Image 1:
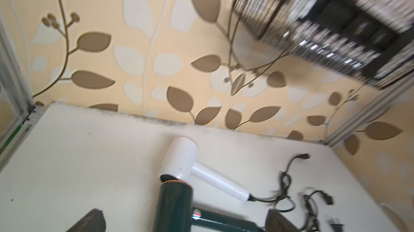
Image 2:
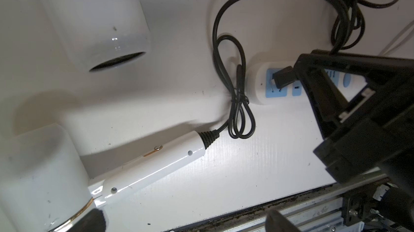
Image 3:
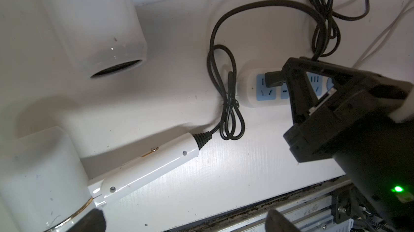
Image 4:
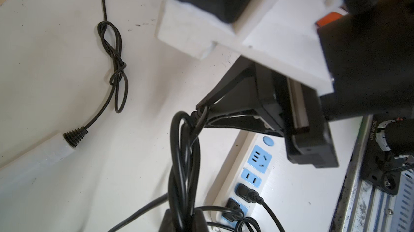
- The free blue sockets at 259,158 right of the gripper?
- yes
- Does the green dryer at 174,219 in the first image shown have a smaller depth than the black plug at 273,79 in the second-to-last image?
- no
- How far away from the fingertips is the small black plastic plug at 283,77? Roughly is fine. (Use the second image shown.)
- 191 mm
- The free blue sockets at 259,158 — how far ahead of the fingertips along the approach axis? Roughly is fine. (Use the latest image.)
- 156 mm
